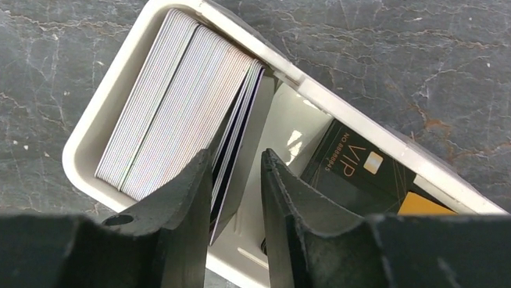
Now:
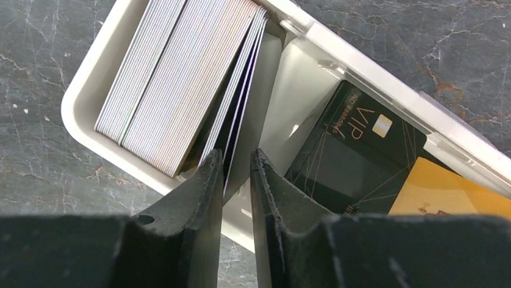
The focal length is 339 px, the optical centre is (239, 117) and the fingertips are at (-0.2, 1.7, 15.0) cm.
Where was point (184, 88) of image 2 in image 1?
[182, 134]
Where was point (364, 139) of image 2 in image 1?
[358, 174]
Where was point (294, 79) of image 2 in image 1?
[288, 118]
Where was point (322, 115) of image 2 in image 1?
[315, 153]
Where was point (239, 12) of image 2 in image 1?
[234, 64]
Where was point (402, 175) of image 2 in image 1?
[396, 207]
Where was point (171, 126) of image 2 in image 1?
[170, 170]
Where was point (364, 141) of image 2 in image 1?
[359, 175]
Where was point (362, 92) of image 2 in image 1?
[353, 131]
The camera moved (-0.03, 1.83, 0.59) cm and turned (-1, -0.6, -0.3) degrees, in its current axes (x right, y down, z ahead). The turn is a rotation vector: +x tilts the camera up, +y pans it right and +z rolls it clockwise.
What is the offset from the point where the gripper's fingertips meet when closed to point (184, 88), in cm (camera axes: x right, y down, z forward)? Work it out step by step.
Same point in image 1: (182, 134)
Lens distortion: small
Without the rotation = (182, 134) rotated by (1, 0.6, 0.3) degrees = (186, 128)
Parallax in y = 128 - 88 = 40 px
Pixels from centre = 128 - 117 = 11 px
Depth = (focal length * move down - pixels from centre * move ahead) / parallax = (339 * 1.83 - 11 * 0.59) / 40 = (620.37 - 6.49) / 40 = 613.88 / 40 = 15.3 cm
Right of the camera = (x - centre x) * depth / focal length = (184 - 239) * 15.3 / 339 = -2.5 cm
Down from the camera = (y - centre y) * depth / focal length = (88 - 117) * 15.3 / 339 = -1.3 cm
From the fingertips = (right, down, depth) - fingertips = (-2.5, -1.3, 15.3) - (-0.2, 1.7, 15.0) = (-2.3, -3.0, 0.3) cm
If I closed now, would that point be between the fingertips? no
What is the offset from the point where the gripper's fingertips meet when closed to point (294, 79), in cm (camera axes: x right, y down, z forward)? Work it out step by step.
Same point in image 1: (288, 118)
Lens distortion: small
Without the rotation = (288, 118) rotated by (1, 0.6, 0.3) degrees = (292, 112)
Parallax in y = 112 - 79 = 33 px
Pixels from centre = 112 - 117 = -5 px
Depth = (focal length * move down - pixels from centre * move ahead) / parallax = (339 * 1.83 - (-5) * 0.59) / 33 = (620.37 - (-2.95)) / 33 = 623.32 / 33 = 18.9 cm
Right of the camera = (x - centre x) * depth / focal length = (294 - 239) * 18.9 / 339 = 3.1 cm
Down from the camera = (y - centre y) * depth / focal length = (79 - 117) * 18.9 / 339 = -2.1 cm
From the fingertips = (right, down, depth) - fingertips = (3.1, -2.1, 18.9) - (-0.2, 1.7, 15.0) = (3.3, -3.8, 3.9) cm
If I closed now, would that point be between the fingertips? no
